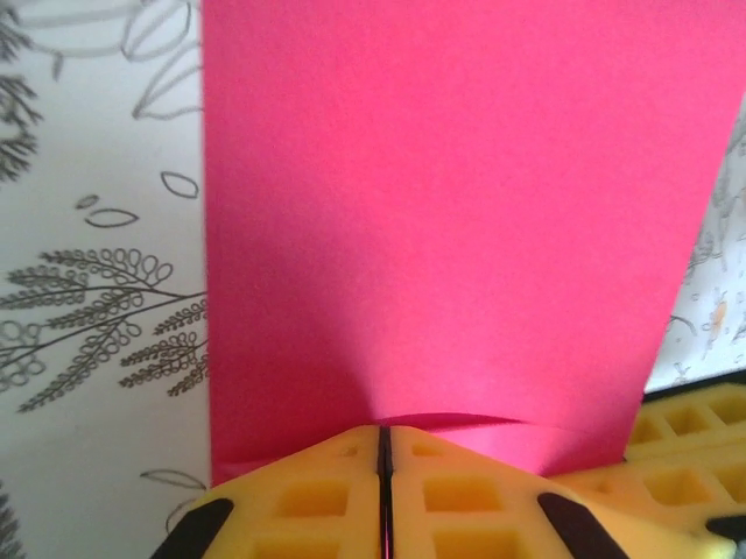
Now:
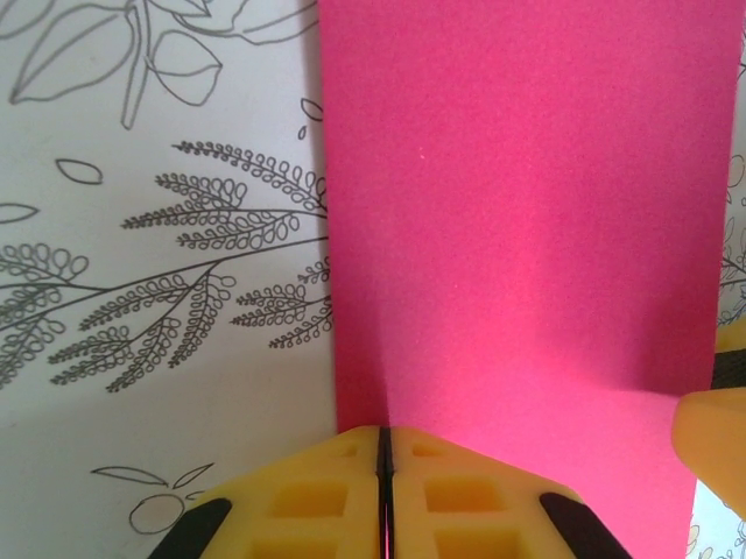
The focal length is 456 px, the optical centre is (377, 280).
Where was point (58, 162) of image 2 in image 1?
[163, 174]
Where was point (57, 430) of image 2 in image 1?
[116, 432]
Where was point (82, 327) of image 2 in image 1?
[156, 332]
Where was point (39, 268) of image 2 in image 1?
[128, 272]
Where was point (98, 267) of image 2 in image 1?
[180, 275]
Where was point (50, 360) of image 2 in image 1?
[122, 362]
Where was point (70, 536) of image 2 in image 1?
[109, 541]
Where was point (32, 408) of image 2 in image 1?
[97, 409]
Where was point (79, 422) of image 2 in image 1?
[138, 424]
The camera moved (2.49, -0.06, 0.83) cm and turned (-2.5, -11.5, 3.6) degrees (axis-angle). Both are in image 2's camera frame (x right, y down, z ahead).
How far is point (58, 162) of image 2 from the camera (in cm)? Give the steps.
Match in image 1: (163, 174)
Lens distortion: small
With the camera's turn undone = (163, 174) rotated by (2.5, 11.5, -3.6) degrees = (258, 171)
Parallax in x = 258 − 58 = 200 px
Pixels from centre = 258 − 377 = -119 px
Depth = (focal length × move right − pixels from centre × move ahead) ÷ parallax = (456 × 2.49 − (-119) × 0.83) ÷ 200 = (1135.44 − (-98.77)) ÷ 200 = 1234.21 ÷ 200 = 6.2 cm
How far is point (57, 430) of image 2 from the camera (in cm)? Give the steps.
Match in image 1: (116, 432)
Lens distortion: small
With the camera's turn undone = (116, 432) rotated by (2.5, 11.5, -3.6) degrees = (237, 410)
Parallax in x = 237 − 57 = 180 px
Pixels from centre = 237 − 377 = -140 px
Depth = (focal length × move right − pixels from centre × move ahead) ÷ parallax = (456 × 2.49 − (-140) × 0.83) ÷ 180 = (1135.44 − (-116.2)) ÷ 180 = 1251.64 ÷ 180 = 7.0 cm
